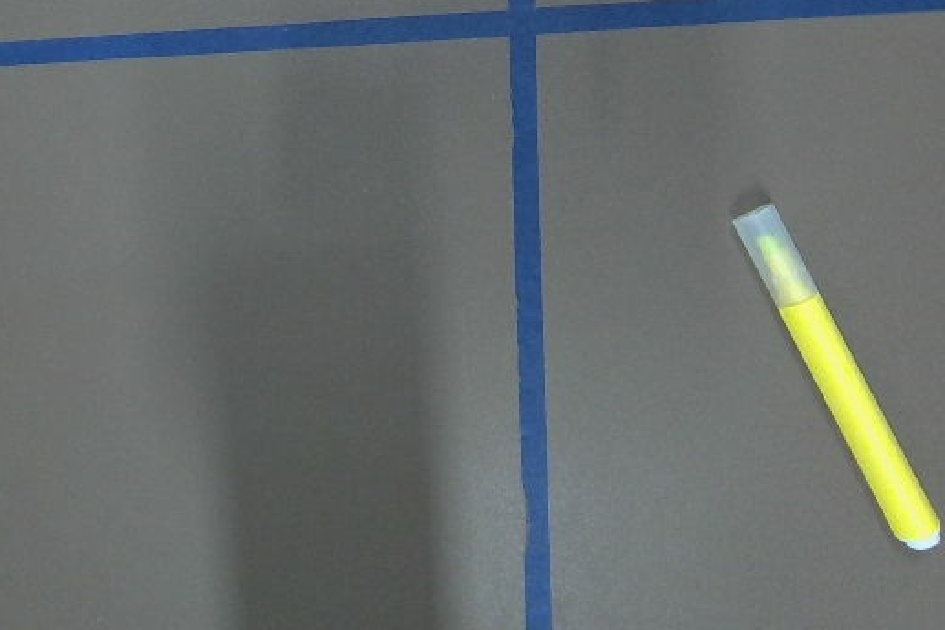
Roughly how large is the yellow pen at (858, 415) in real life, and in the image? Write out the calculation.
Real span ≈ 13.5 cm
Edge pixels: (752, 211), (927, 548)
Span in the image = √((927 − 752)² + (548 − 211)²) = 380 px
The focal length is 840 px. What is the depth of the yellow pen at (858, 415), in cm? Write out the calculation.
Distance = focal length × real span ÷ span in the image = 840 × 13.5 ÷ 380 = 29.8 cm
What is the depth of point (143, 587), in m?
0.351
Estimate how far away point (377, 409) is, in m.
0.337
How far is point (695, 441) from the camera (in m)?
0.321
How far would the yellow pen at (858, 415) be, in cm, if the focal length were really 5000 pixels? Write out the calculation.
Distance = focal length × real span ÷ span in the image = 5000 × 13.5 ÷ 380 = 177.6 cm
